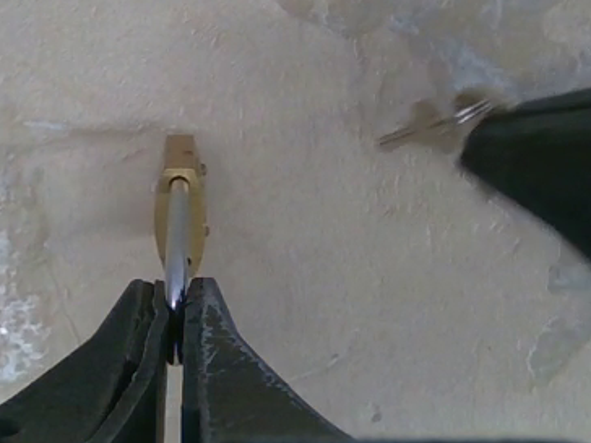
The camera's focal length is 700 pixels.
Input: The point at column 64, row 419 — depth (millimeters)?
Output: About 74 millimeters.
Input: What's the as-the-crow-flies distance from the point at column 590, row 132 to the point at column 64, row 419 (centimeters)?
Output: About 11.8 centimeters.
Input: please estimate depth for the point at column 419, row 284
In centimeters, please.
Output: About 22.0 centimeters.
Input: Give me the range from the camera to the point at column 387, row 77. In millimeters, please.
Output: About 217 millimeters.
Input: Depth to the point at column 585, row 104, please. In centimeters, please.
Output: About 15.4 centimeters.
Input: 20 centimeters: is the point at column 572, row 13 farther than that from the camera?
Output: Yes.
